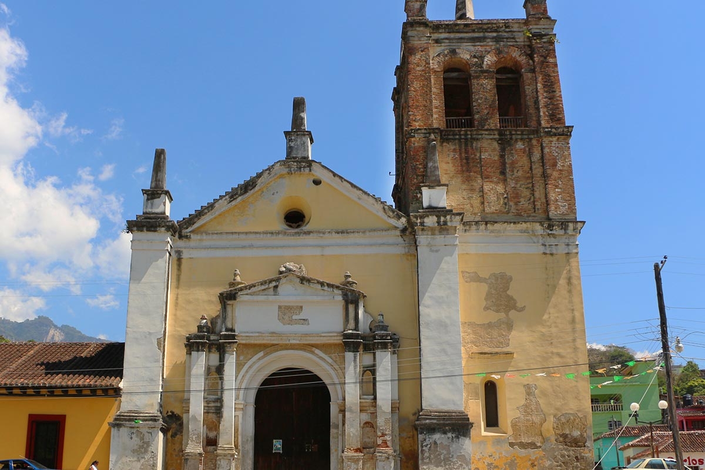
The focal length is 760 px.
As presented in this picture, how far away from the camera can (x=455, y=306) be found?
18703 millimetres

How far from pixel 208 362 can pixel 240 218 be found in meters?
3.87

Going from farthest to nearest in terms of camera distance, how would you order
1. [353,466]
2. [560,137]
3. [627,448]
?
[627,448], [560,137], [353,466]

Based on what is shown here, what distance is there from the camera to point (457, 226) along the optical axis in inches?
771

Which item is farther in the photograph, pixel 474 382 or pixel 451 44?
pixel 451 44

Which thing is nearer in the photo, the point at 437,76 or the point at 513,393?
the point at 513,393

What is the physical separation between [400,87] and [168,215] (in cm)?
926

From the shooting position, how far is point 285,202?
2020cm

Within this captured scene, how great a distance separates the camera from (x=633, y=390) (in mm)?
45594

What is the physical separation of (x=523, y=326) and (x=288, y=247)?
636 centimetres

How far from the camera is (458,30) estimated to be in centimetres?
2278

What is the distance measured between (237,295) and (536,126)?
31.6 ft

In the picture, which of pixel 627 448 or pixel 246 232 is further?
pixel 627 448

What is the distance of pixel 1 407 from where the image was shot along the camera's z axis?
18.6 metres

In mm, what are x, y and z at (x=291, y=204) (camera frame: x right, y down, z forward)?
(-1641, -824, 20328)

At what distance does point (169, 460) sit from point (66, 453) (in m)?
2.49

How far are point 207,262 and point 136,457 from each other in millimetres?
5036

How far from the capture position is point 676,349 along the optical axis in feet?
63.1

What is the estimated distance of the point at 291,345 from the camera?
60.8 feet

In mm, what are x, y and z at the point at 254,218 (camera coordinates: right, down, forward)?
(-2586, -440, 19984)

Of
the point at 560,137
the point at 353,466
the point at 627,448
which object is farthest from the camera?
the point at 627,448

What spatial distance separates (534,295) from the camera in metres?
19.5

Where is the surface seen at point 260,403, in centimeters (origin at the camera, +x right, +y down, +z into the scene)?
(-227, 418, 1881)
